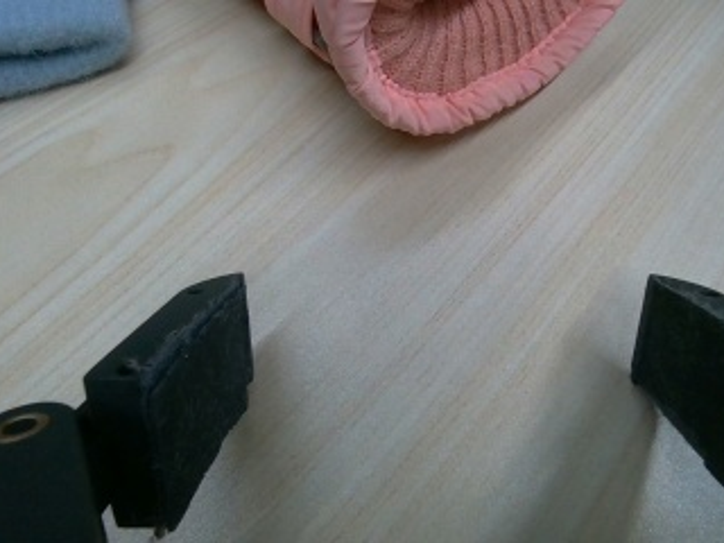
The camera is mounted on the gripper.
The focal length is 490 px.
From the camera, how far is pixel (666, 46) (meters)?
Depth: 0.144m.
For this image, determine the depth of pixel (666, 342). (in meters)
Depth: 0.078m.
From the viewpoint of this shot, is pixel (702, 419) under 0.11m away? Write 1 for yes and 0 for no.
1
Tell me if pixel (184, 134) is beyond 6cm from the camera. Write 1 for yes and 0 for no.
1
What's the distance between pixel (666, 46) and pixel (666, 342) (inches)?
It comes to 4.5in.
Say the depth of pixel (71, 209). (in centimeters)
That's 12.7cm.
